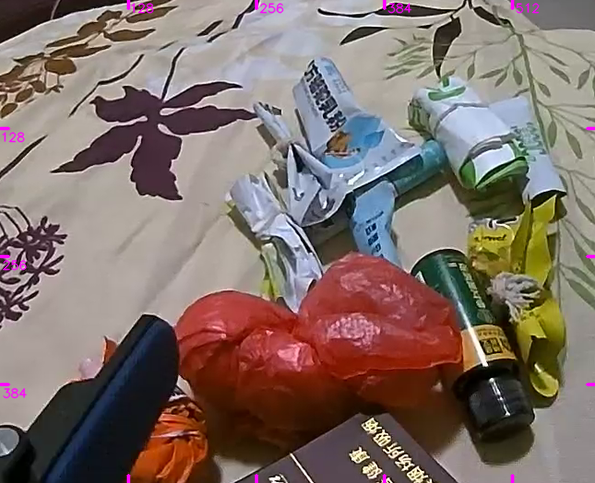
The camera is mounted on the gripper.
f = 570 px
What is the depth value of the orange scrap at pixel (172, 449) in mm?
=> Approximately 157 mm.
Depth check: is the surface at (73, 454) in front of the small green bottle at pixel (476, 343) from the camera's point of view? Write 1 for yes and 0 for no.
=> 1
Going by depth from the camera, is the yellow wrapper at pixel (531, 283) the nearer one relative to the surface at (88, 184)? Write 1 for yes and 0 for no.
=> 1
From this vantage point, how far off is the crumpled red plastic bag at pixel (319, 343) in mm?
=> Looks like 164 mm.
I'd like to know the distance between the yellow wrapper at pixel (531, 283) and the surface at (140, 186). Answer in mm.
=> I get 205 mm.
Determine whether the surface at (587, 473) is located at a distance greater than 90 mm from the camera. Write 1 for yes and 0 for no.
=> 1
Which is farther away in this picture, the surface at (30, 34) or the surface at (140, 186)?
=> The surface at (30, 34) is the more distant one.
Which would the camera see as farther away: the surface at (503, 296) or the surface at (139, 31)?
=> The surface at (139, 31), I'd say.
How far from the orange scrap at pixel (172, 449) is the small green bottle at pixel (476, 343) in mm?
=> 100 mm or so.
